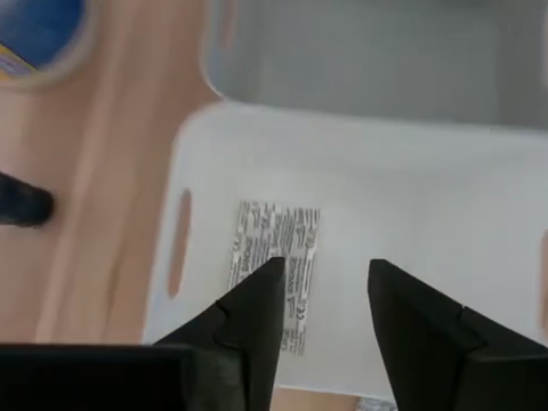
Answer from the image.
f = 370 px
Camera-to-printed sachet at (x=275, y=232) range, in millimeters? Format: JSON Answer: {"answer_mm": 245}
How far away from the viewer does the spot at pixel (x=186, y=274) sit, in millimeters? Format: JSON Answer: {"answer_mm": 205}
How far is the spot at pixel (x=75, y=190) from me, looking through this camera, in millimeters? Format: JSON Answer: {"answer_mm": 269}
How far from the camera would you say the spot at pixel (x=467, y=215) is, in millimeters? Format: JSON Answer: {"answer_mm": 236}
